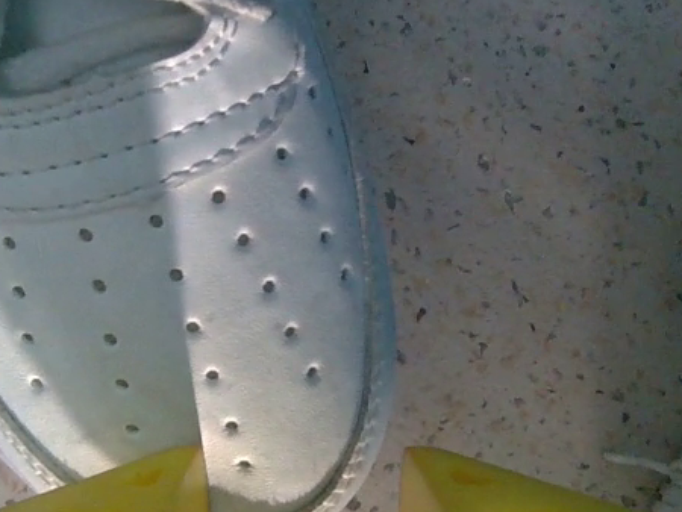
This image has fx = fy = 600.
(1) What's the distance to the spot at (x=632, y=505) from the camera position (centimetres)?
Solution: 15.5 cm
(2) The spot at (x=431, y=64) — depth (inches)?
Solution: 6.1 in
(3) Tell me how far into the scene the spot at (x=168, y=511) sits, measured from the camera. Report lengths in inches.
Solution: 2.8 in
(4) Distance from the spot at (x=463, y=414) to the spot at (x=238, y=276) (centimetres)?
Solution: 8.6 cm
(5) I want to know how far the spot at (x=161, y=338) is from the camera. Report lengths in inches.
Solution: 3.4 in
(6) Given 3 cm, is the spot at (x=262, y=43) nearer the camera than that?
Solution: no
